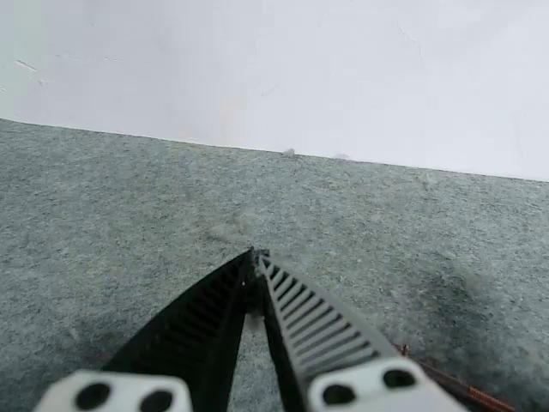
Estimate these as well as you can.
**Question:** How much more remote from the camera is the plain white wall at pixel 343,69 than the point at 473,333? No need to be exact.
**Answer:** 15 cm.

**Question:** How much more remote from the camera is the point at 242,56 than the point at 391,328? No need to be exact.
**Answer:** 15 cm.

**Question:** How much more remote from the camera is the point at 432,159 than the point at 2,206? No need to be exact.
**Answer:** 12 cm.

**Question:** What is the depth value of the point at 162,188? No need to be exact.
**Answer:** 38 cm.

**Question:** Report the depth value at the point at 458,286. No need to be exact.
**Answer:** 30 cm.

